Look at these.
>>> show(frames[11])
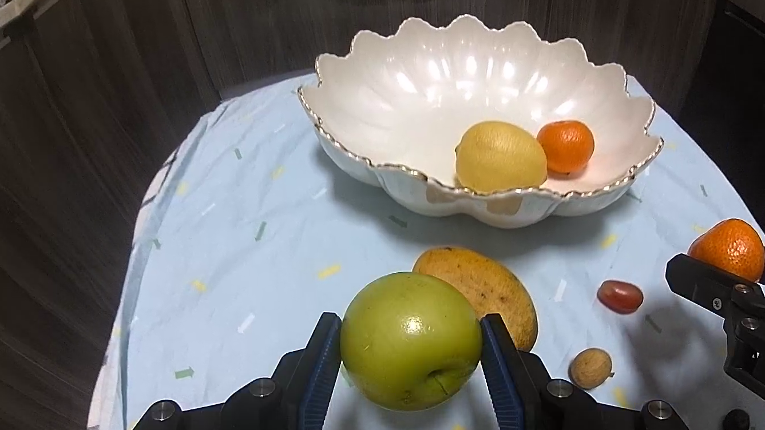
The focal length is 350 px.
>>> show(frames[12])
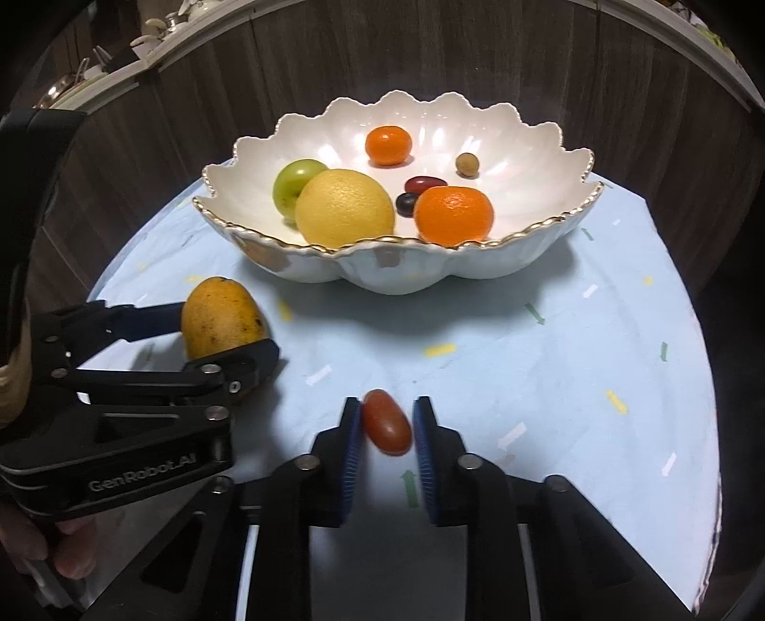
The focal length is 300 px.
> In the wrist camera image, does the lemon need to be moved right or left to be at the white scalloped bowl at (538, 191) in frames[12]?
Right
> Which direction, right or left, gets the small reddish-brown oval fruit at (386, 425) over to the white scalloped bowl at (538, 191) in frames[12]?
Right
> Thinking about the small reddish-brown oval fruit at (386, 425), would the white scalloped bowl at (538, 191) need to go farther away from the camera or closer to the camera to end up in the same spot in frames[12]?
Closer
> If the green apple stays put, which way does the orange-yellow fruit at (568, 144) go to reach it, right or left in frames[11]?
Left
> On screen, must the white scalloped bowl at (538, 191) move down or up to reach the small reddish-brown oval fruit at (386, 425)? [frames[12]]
Down
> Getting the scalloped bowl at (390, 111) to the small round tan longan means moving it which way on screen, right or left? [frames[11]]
Right
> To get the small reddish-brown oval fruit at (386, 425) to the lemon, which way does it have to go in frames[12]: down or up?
Up
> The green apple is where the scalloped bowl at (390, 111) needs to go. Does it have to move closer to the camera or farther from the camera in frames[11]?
Closer
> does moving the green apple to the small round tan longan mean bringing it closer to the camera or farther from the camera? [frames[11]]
Farther
